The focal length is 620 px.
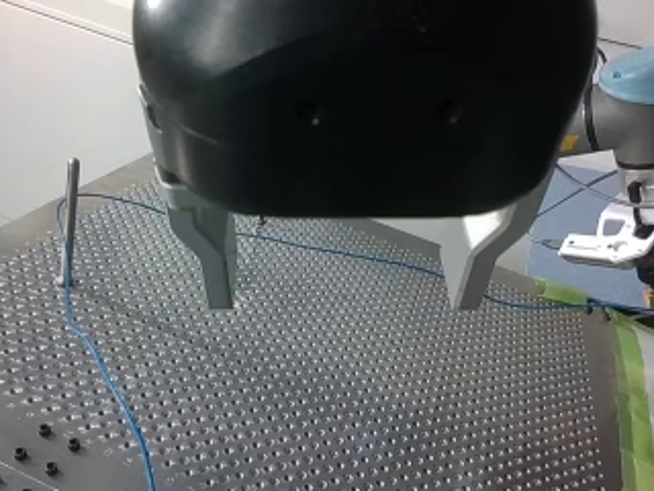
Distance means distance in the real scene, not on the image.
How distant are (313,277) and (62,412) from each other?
407 mm

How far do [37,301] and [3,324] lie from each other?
0.05 m

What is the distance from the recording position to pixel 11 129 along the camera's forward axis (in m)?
1.80

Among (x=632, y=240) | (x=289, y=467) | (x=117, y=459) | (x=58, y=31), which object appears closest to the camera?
(x=117, y=459)

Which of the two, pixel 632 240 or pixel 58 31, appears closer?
pixel 632 240

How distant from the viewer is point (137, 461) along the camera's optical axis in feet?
1.73

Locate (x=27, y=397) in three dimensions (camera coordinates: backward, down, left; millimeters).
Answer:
(-552, 139, 273)

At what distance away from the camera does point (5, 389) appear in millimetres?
553

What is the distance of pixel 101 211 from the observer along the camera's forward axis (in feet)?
2.85

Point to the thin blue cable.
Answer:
[103,369]

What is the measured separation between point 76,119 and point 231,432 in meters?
1.39

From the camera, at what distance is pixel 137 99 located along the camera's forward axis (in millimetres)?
1635

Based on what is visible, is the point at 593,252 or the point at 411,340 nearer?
the point at 593,252

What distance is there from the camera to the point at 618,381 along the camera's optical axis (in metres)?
0.85

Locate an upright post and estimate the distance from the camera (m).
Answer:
[70,217], 0.670 m

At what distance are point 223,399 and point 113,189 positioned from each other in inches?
18.14

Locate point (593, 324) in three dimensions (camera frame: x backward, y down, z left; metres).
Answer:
(-0.977, 0.122, -0.410)

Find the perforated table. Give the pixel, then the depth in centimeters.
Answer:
(348, 410), 65.5 centimeters

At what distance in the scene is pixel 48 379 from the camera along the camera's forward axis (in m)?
0.58

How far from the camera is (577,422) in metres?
0.75
